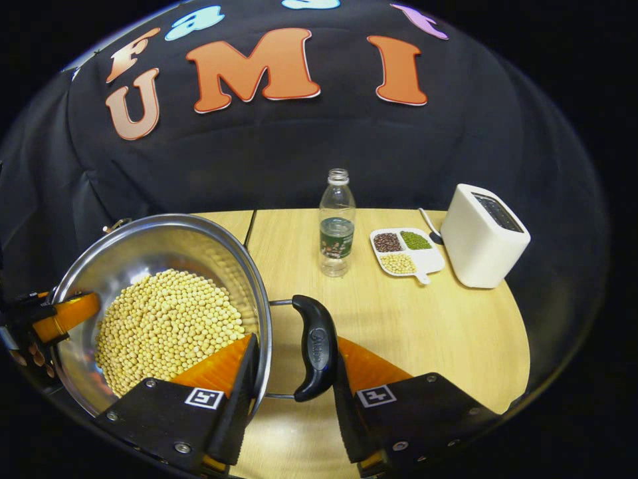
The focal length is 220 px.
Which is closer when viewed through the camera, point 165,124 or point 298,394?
point 298,394

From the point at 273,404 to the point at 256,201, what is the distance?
2.160ft

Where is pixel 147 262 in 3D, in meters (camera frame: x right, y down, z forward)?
(-0.207, 0.031, 0.196)

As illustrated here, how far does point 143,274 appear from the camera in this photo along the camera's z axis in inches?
7.58

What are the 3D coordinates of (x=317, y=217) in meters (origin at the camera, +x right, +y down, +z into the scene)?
(-0.004, -0.071, 0.621)

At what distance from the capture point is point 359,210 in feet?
2.15

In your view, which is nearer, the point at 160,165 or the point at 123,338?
the point at 123,338

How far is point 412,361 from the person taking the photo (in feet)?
0.87

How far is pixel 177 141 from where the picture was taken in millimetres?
493

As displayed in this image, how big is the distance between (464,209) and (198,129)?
0.75 meters

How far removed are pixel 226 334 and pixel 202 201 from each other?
65.7 cm

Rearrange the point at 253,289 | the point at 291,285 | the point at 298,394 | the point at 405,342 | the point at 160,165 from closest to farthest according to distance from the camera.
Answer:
the point at 298,394
the point at 253,289
the point at 405,342
the point at 291,285
the point at 160,165

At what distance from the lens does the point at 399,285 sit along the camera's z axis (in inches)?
15.90

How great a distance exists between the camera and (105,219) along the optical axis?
18.96 inches

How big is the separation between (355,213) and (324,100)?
0.42m

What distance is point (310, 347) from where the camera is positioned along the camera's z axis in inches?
4.37

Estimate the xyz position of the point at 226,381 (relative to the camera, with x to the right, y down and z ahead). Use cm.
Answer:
(-4.0, 7.6, 7.2)

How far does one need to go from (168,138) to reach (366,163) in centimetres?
64.0

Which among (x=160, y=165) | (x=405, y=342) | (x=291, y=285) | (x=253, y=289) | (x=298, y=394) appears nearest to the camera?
(x=298, y=394)

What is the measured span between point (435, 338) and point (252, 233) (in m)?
0.51

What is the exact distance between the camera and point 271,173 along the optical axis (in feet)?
2.08

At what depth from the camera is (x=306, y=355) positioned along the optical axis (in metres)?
0.11

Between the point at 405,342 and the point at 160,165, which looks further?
the point at 160,165
